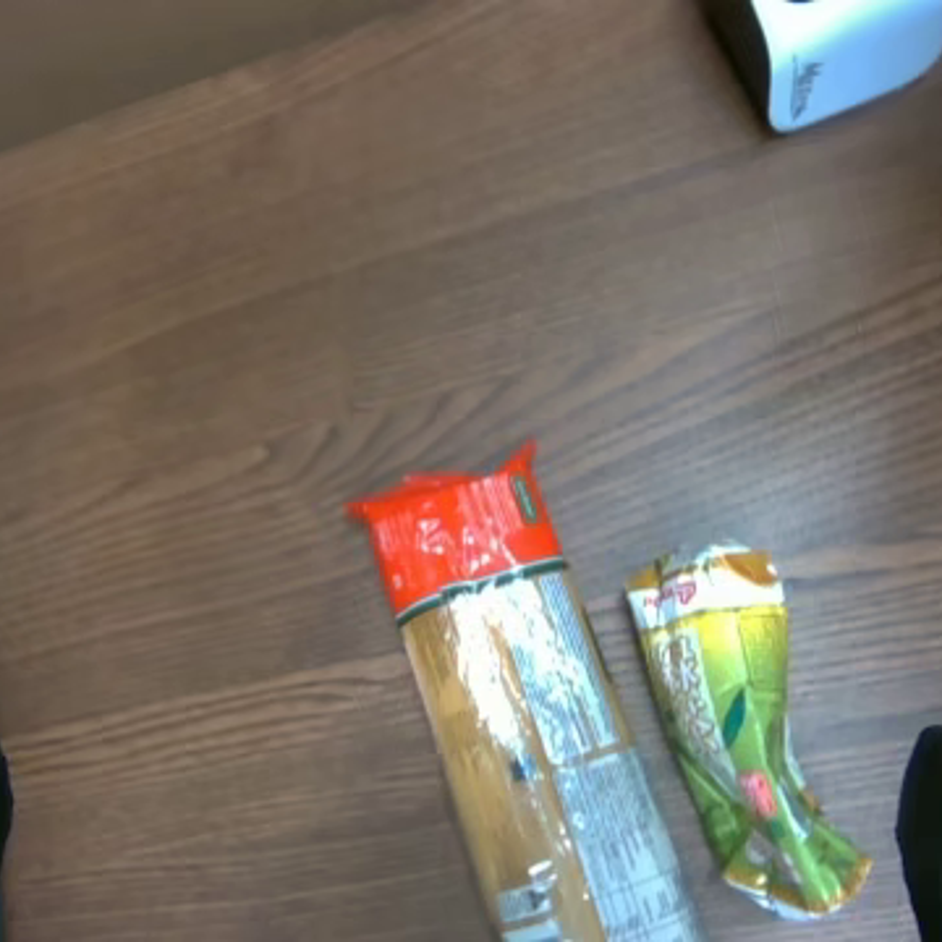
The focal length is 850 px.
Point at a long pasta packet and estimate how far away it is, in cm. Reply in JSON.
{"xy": [556, 809], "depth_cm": 33.7}
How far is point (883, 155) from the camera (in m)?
0.424
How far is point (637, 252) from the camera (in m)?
0.440
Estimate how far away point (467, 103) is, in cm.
49.0
